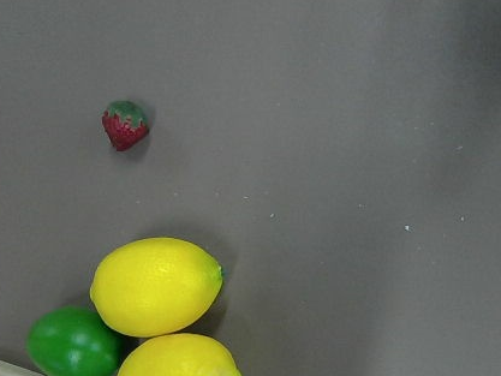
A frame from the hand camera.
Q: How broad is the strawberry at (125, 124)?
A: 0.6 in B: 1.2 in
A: B
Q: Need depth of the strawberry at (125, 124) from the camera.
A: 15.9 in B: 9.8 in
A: A
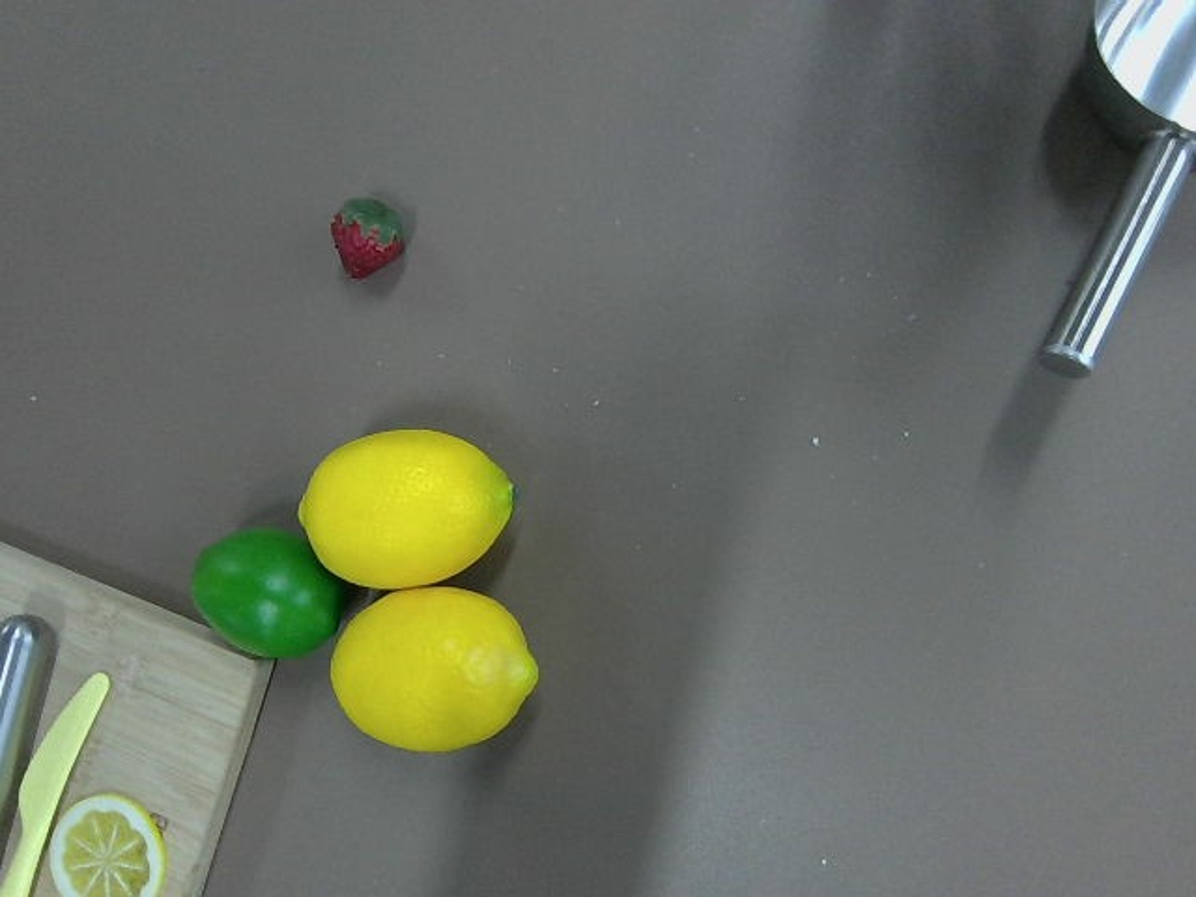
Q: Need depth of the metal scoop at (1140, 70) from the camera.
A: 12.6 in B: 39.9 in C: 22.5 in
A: A
